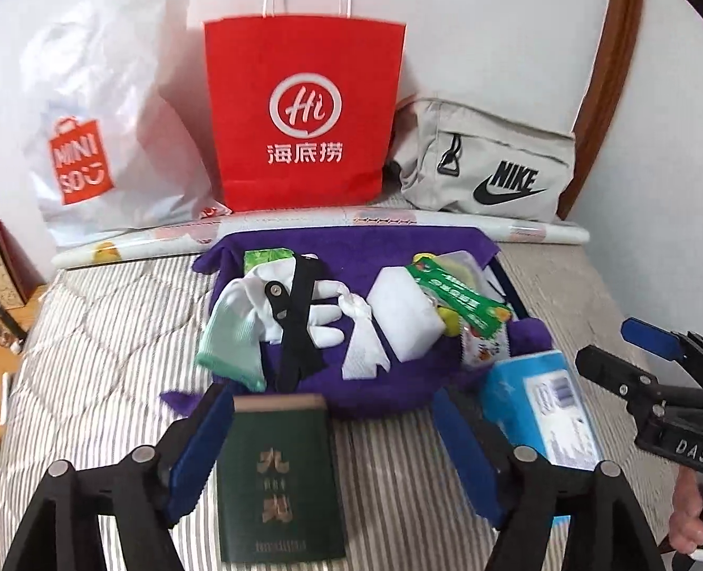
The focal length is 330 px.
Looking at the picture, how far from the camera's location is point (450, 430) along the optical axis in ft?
0.315

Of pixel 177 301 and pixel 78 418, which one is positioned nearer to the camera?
pixel 78 418

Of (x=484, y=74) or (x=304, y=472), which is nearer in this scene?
(x=304, y=472)

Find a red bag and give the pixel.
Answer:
(302, 110)

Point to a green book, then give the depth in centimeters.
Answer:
(281,475), 17.5 centimeters

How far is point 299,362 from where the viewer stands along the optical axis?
0.283m

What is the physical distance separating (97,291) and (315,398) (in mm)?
320

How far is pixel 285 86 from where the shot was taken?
1.036ft

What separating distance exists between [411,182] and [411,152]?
0.167 ft

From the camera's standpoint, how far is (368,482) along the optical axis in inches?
9.21

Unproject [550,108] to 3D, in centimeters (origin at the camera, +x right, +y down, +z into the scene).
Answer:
(41.8, -37.3, 50.8)

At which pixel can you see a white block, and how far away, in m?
(406, 311), 0.294 m

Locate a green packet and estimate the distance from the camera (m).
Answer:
[455,290], 0.331 m

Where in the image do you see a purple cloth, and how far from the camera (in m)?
(366, 258), 0.391 m

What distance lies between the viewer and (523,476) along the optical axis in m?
0.063

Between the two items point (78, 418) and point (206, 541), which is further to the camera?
point (78, 418)

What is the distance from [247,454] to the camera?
0.182 metres

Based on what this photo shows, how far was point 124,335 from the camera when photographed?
288 mm

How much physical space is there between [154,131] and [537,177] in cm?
53.5

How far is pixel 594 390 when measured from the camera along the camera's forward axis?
31.4 cm

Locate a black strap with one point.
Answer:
[300, 322]

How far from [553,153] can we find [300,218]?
433mm

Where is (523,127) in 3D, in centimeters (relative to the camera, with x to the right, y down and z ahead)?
(27.5, -25.2, 41.7)
